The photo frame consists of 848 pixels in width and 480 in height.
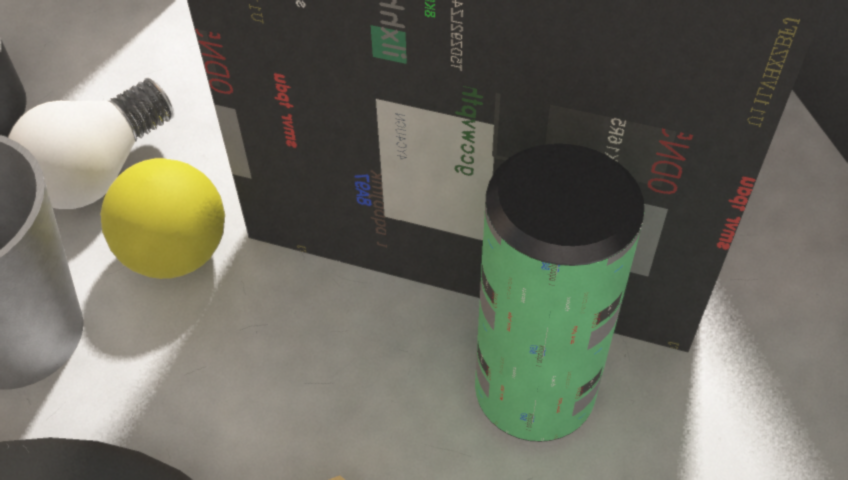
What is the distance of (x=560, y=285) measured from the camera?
12.18 inches

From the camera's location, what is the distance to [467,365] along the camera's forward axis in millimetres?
427

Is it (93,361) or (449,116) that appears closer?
(449,116)

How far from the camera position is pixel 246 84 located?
385mm

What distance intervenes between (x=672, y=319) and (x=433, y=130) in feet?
0.452

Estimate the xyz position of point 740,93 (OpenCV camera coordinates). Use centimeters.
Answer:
(10.4, -4.8, 30.9)

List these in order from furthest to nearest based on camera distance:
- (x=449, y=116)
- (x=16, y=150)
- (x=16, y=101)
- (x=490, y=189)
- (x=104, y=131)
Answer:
(x=16, y=101)
(x=104, y=131)
(x=16, y=150)
(x=449, y=116)
(x=490, y=189)

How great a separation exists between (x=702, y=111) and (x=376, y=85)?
121 millimetres

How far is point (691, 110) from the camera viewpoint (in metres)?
0.321

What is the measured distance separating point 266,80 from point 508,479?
0.192m

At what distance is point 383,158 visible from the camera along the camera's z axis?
39.3 centimetres

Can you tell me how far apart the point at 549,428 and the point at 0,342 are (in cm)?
22.9

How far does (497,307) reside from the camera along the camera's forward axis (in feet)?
1.111

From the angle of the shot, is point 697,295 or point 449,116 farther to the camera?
point 697,295

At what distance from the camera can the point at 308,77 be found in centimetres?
37.0

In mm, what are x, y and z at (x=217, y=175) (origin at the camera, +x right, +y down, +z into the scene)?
(-110, -34, 501)

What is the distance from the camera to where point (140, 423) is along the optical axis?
412 mm
